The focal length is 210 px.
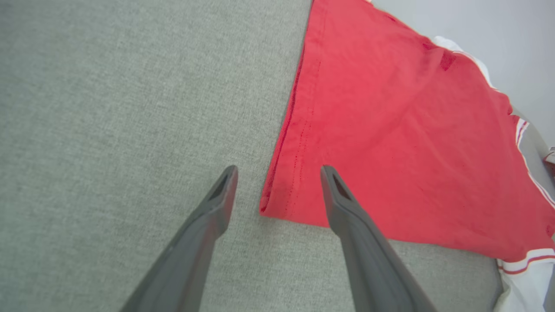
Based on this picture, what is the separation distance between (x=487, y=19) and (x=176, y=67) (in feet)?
2.289

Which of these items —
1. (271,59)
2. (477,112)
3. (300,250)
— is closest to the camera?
(300,250)

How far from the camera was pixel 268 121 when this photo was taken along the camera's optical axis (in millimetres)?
149

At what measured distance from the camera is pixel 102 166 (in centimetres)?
10.8

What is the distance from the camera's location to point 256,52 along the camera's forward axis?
0.165 meters

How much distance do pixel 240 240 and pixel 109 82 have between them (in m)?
0.120

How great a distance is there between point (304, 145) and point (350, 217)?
0.081 meters

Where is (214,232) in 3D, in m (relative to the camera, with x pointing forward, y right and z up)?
(0.077, -0.022, -0.030)

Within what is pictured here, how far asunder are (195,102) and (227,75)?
32 millimetres

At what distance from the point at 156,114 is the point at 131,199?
0.050 meters

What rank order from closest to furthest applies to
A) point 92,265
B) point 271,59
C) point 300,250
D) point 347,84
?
point 92,265 < point 300,250 < point 271,59 < point 347,84

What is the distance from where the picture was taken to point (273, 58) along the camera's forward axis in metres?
0.169

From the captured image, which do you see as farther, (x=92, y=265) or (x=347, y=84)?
(x=347, y=84)

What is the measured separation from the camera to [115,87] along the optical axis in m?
0.120

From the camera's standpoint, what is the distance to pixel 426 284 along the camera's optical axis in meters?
0.162

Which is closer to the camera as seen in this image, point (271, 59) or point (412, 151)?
point (271, 59)

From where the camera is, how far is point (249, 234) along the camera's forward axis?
125 mm

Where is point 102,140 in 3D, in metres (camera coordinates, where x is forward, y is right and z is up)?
(0.111, -0.093, 0.005)

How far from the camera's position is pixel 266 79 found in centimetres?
15.9

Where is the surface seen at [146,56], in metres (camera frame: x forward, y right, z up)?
(0.133, -0.083, 0.060)

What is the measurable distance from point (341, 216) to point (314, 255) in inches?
2.80

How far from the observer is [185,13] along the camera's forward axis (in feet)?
0.510
